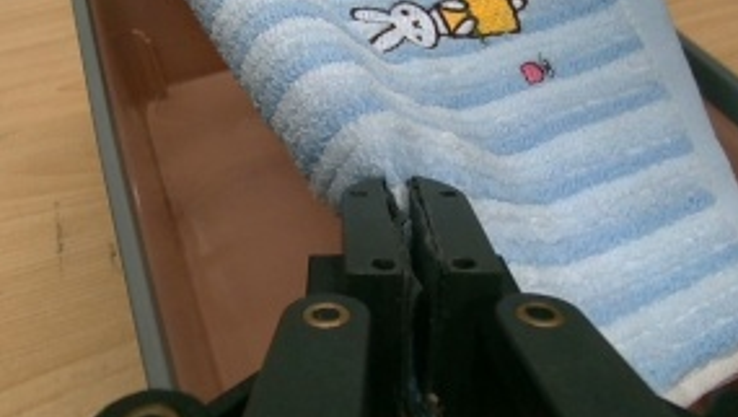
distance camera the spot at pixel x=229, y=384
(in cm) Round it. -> I'd say 20 centimetres.
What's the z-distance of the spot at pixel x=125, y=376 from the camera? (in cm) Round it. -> About 20 centimetres.
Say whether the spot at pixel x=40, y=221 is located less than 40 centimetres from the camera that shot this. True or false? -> True
